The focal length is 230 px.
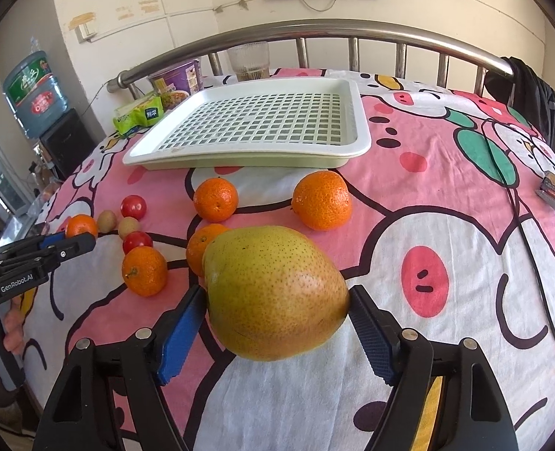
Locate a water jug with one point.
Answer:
(34,89)

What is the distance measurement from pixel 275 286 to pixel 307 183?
0.099m

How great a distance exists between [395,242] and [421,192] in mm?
72

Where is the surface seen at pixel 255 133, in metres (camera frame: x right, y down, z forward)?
(-0.027, -0.118, 0.275)

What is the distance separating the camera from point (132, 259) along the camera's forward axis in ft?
0.485

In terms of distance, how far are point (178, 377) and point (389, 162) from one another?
27.7 centimetres

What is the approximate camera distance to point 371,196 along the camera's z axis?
197mm

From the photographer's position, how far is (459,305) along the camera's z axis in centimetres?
12.0

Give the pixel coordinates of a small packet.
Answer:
[551, 189]

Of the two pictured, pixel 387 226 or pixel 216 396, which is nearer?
pixel 216 396

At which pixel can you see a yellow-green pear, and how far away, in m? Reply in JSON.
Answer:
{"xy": [276, 295], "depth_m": 0.083}

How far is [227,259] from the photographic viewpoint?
0.093 m

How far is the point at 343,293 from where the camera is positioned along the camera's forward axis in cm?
9.9

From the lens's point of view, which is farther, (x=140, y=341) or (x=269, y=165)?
(x=269, y=165)

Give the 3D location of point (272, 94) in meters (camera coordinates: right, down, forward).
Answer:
(-0.009, -0.239, 0.367)

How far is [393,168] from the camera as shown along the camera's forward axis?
0.218 meters

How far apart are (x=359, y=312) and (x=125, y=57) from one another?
4.166ft

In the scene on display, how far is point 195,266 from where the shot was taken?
0.150 meters

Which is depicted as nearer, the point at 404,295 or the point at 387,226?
the point at 404,295

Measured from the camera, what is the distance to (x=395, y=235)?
0.167m
